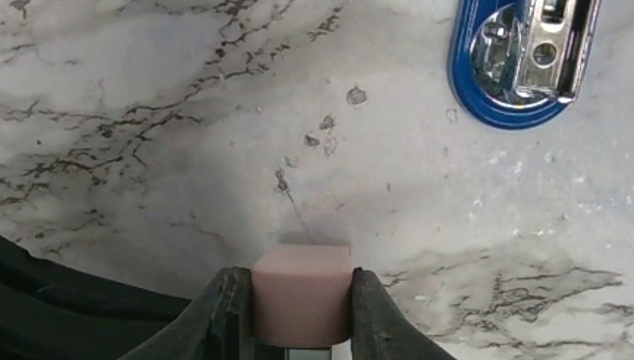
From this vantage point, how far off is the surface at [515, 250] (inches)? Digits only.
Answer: 7.8
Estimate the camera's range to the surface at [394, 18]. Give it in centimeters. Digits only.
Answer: 18.2
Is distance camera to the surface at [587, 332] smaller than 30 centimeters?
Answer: yes
